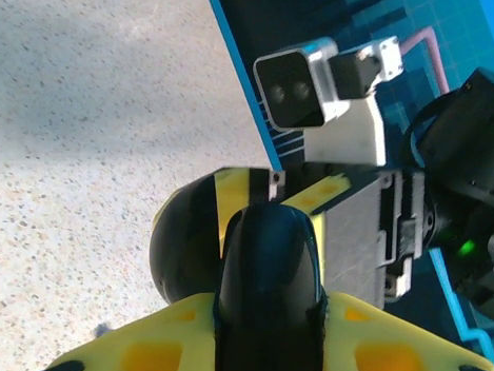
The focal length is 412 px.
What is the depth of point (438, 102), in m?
0.256
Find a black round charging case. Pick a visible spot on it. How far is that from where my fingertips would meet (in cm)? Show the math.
Where the fingertips would meet: at (268, 317), depth ≈ 9.3 cm
Black round charging case: at (268, 283), depth ≈ 7.3 cm
Ahead = object depth - fingertip depth = 7.3 - 9.3 = -2.0 cm
Right of the fingertips ≈ 0.0 cm
Down from the fingertips ≈ -1.3 cm
Distance = sqrt(ahead^2 + right^2 + down^2) = sqrt((-2.0)^2 + 0.0^2 + (-1.3)^2) = 2.4 cm
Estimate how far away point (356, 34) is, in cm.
72.5
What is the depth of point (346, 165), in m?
0.206
